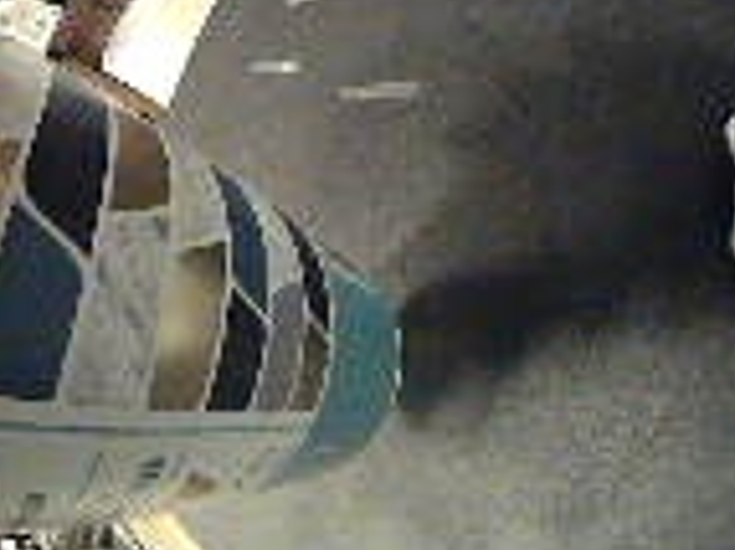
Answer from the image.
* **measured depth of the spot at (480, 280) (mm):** 154
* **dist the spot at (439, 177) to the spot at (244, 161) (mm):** 137
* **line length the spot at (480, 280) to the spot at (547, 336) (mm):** 34
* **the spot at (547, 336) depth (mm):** 138
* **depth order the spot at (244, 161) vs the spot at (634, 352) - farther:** spot at (244, 161)
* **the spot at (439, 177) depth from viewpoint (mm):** 172
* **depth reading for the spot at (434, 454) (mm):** 148
